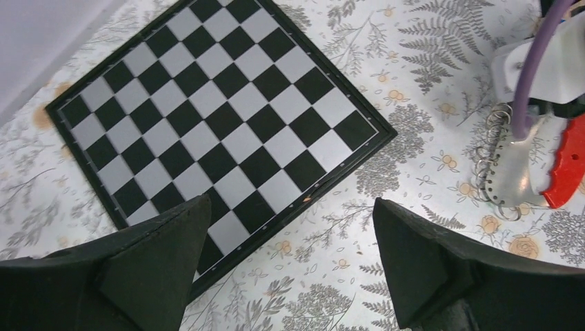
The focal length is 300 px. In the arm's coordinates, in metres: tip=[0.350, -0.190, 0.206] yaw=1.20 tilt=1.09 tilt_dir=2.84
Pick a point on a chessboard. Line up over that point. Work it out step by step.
Chessboard: at (218, 112)
Where the gripper would land: (313, 221)
Gap right in the picture ~ -0.110 m
Gap up in the picture ~ 0.127 m
Picture right, in the arm's axes = (cos(yaw), sin(yaw)) = (cos(1.20), sin(1.20)) = (0.362, 0.932)
Picture up, in the arm's axes = (-sin(yaw), cos(yaw)) = (-0.932, 0.362)
Move = gap right * picture right + gap up * picture up = -0.110 * (0.362, 0.932) + 0.127 * (-0.932, 0.362) = (-0.158, -0.057) m
Target = tip + move = (0.350, -0.190) + (-0.158, -0.057) = (0.192, -0.247) m
Length of the move = sqrt((-0.158)**2 + (-0.057)**2) = 0.168 m
Lined up before moving (within 0.02 m)? 0.168 >= 0.02, so no
